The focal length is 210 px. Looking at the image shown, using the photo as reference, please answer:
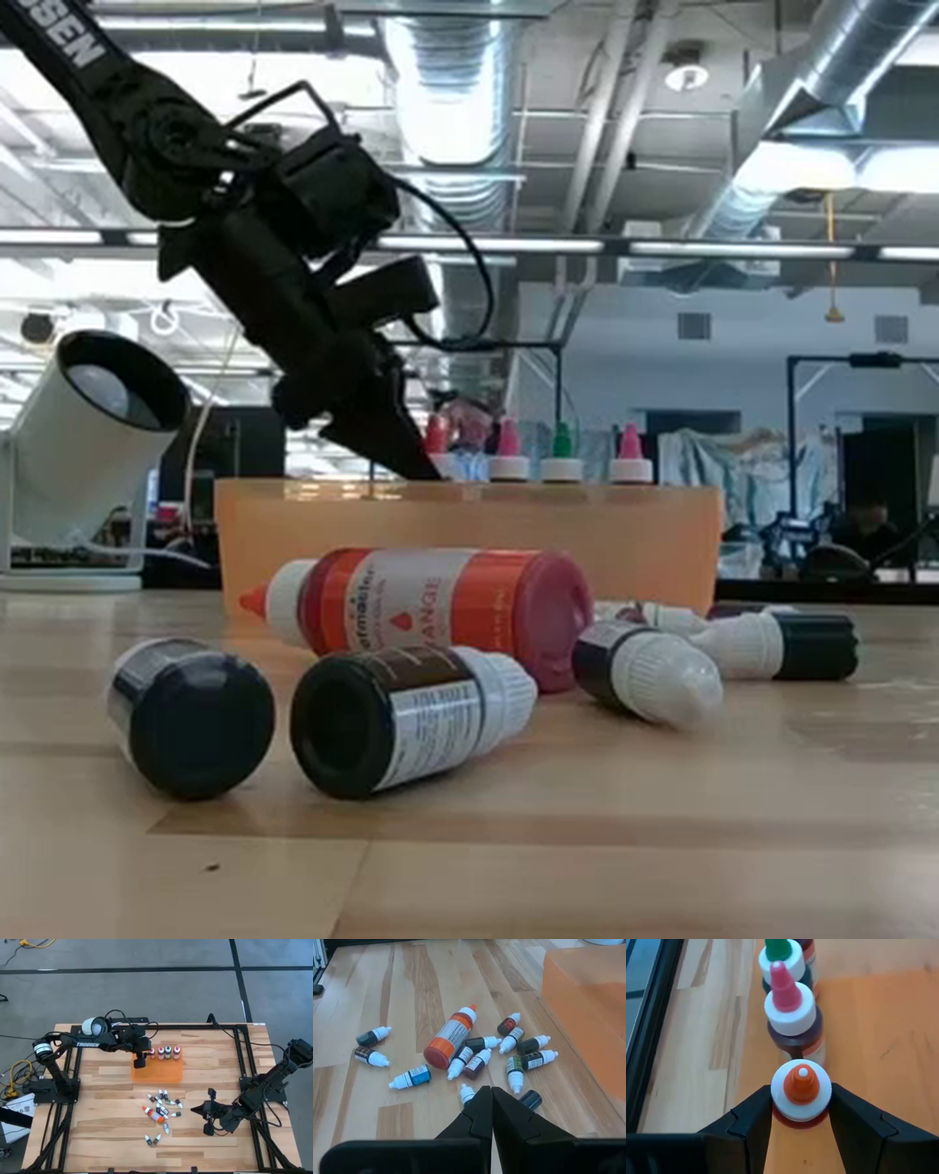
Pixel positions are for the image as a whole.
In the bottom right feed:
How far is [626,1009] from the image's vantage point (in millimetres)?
1043

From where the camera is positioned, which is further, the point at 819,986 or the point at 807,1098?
the point at 819,986

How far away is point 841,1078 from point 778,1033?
78mm

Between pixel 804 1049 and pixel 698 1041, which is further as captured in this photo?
pixel 698 1041

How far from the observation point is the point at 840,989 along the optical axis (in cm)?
19.4

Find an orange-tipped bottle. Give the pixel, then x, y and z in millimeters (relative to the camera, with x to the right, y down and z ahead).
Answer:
(800,1090), at (7, 14, 84)

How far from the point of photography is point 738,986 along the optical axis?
0.217 metres

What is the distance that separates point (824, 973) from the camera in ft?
0.665

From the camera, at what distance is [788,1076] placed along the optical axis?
8.7 centimetres

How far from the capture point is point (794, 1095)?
8.7 centimetres

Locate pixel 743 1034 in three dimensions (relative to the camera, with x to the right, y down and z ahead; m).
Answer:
(-0.037, -0.021, 0.199)

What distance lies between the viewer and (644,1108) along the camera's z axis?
193 millimetres

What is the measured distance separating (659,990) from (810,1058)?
0.627ft

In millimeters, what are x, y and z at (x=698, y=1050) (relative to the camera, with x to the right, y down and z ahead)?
(-81, -5, 202)

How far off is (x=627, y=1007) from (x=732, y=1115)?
1.264 m

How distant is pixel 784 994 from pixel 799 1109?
0.052m

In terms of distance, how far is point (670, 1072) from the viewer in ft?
0.655

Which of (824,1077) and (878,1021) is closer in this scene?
(824,1077)
